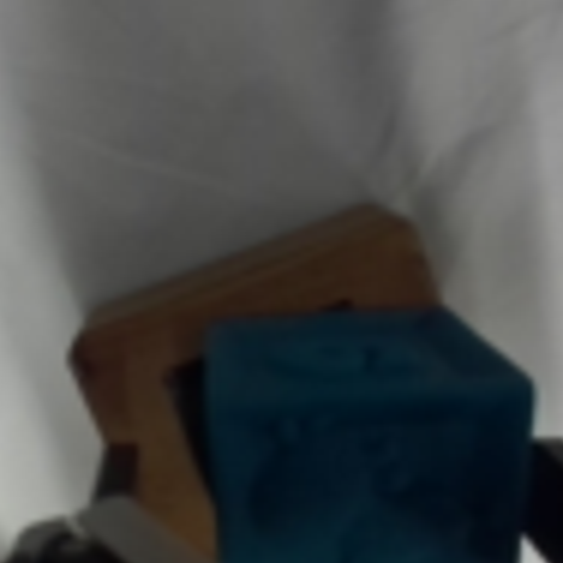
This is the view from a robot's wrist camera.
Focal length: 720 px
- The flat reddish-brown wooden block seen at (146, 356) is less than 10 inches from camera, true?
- yes
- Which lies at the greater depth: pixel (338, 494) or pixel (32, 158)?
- pixel (32, 158)
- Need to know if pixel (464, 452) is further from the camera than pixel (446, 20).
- no
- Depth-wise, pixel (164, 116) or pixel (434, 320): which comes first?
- pixel (434, 320)
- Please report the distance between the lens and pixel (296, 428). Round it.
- roughly 5 inches
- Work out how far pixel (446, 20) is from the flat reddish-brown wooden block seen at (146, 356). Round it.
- roughly 4 inches
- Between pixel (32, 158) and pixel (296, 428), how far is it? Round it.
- roughly 4 inches
